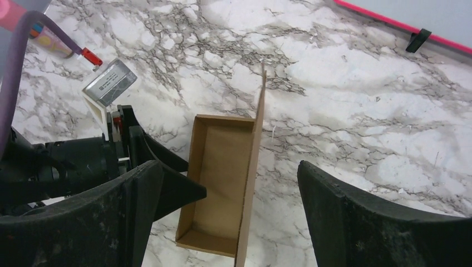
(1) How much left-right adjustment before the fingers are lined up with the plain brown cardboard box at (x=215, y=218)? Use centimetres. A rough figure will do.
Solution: 3 cm left
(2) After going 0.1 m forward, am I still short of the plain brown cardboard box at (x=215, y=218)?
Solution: nope
